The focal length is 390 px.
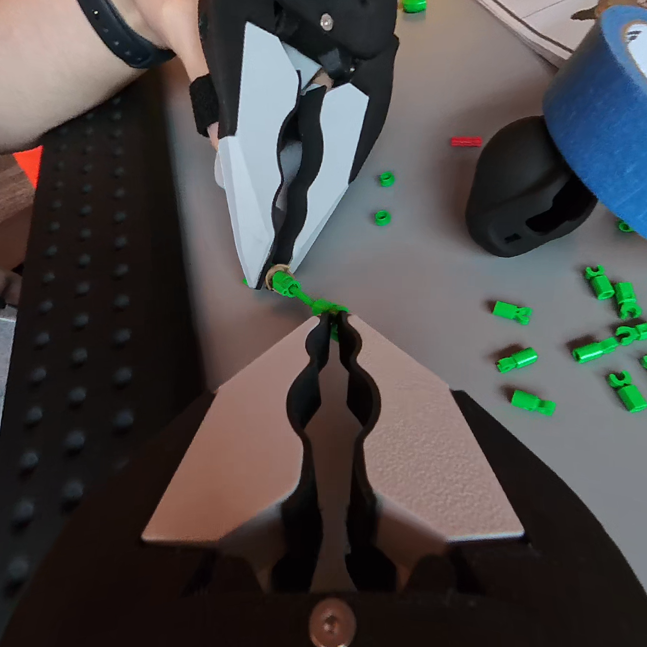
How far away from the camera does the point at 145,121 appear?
0.29 meters

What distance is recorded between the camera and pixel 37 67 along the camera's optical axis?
0.912 ft

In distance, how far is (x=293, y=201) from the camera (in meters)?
0.20

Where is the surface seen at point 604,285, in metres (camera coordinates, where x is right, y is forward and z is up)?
(0.110, 0.151, 0.014)

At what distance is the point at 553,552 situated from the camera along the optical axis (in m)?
0.06

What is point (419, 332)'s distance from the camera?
6.67 inches

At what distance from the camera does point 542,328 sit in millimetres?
155

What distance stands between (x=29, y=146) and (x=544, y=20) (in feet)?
1.24

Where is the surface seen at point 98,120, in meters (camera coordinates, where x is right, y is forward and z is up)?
(-0.161, 0.303, 0.144)

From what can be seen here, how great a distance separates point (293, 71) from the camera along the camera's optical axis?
0.17 metres

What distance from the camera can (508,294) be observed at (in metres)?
0.17

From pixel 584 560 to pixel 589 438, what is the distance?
9.0cm

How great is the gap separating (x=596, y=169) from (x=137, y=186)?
0.24 meters

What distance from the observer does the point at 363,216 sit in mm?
213

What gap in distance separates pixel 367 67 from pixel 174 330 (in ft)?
0.50

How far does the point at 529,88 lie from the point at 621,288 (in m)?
0.14

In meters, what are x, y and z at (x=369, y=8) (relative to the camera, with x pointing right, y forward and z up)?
(0.021, 0.181, 0.136)

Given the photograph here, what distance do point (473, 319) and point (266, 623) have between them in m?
0.14
